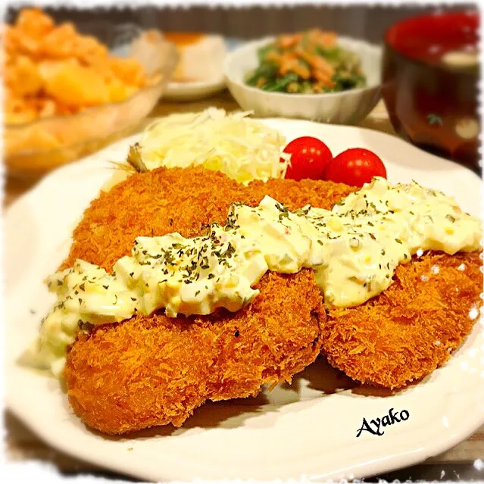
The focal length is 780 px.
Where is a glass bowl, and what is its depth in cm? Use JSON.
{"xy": [96, 120], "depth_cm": 45.9}
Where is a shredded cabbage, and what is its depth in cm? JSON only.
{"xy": [216, 145], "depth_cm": 47.0}
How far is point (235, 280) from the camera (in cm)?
35.1
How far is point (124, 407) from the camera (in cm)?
34.5
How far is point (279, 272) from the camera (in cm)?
36.7
